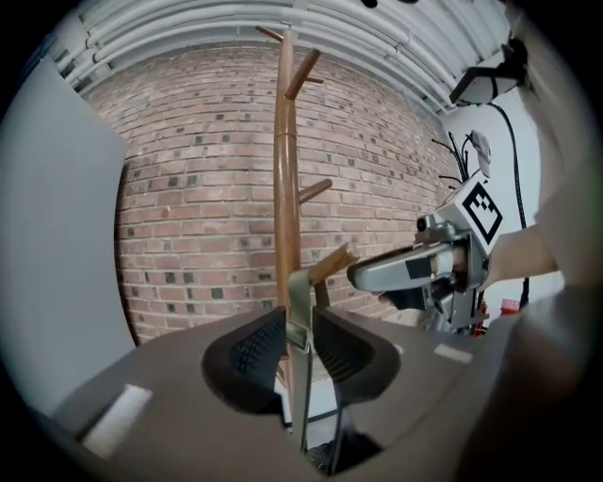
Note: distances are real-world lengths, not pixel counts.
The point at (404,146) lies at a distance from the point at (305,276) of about 1.091 meters.
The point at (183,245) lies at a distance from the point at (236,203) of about 0.239 meters.
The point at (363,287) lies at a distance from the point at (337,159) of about 0.599 meters.
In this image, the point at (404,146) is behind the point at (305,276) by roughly 0.557 meters.
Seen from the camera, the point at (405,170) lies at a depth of 0.689 meters.
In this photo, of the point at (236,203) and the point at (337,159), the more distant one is the point at (337,159).
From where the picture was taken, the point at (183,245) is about 0.411 meters away.
